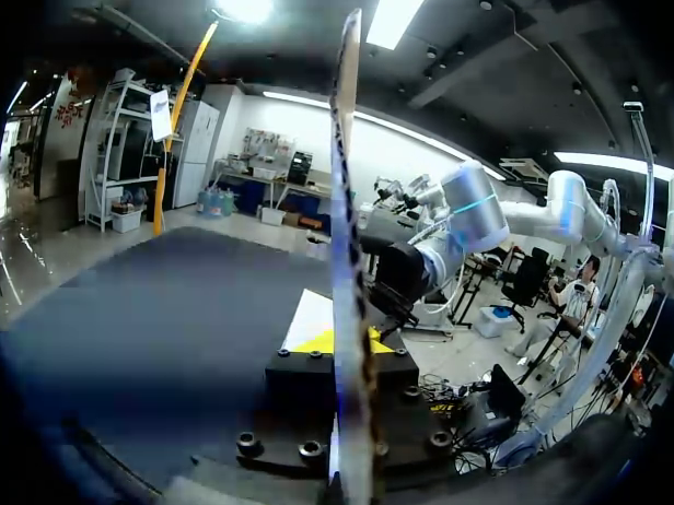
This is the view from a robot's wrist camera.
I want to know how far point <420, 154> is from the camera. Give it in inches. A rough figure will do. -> It's roughly 181 in from the lens.
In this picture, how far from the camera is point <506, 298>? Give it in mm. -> Looks like 3364 mm.
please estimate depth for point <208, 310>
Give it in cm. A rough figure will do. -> About 35 cm from the camera.
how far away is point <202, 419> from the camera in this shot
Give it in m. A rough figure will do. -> The depth is 0.17 m.
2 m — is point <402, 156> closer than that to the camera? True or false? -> false
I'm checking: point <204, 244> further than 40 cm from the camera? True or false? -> true
